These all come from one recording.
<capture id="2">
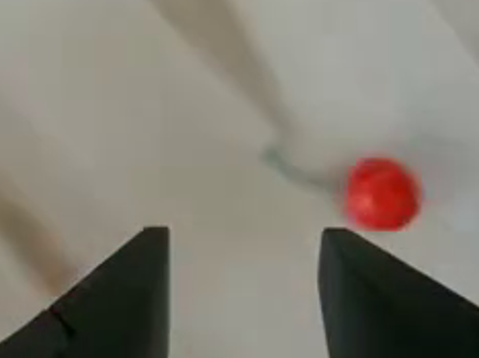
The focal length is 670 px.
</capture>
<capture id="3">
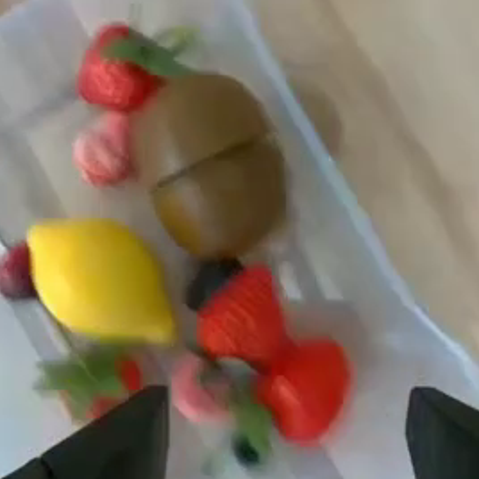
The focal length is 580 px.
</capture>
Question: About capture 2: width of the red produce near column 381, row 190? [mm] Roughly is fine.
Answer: Close to 26 mm.

